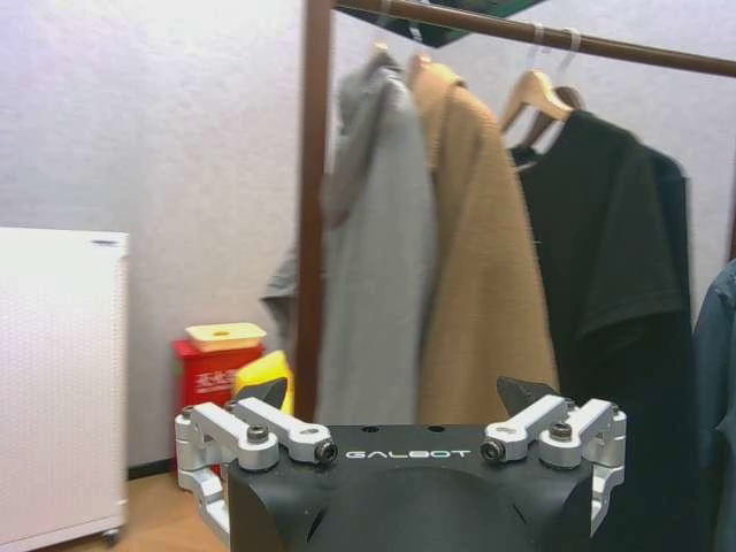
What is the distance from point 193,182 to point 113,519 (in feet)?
4.298

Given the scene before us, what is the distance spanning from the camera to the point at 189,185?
5.855 feet

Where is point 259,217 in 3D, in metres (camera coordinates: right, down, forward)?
(-0.464, -0.291, 1.978)

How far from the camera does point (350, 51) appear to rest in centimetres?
203.0

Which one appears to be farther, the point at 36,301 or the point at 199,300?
the point at 199,300

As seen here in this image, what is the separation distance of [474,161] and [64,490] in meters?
1.558

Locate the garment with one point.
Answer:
(721, 392)

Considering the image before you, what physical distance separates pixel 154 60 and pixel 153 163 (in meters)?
0.422

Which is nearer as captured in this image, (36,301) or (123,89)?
(36,301)

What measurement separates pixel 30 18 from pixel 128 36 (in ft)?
0.988

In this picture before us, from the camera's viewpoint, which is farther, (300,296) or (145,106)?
(145,106)

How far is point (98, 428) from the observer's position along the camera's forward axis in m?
1.281

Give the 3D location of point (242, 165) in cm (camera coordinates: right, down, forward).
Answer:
(-53.0, -53.1, 190.4)

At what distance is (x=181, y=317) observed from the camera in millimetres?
1656

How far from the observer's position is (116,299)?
48.73 inches

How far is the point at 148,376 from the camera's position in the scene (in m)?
1.411

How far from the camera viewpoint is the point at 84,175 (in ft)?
5.144

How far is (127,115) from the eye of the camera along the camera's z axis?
1620mm
